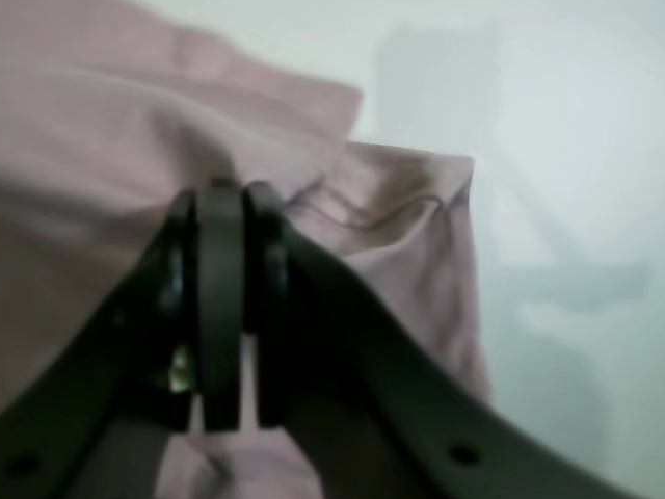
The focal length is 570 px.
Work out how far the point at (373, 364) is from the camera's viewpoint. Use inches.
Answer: Roughly 2.8 inches.
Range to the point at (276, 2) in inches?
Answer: Roughly 8.3 inches.
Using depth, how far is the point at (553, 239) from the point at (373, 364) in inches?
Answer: Roughly 7.2 inches.
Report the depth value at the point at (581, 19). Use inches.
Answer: Roughly 9.2 inches.
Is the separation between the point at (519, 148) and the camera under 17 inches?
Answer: Yes.
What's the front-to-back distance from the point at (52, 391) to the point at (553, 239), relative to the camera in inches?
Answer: Roughly 6.8 inches.
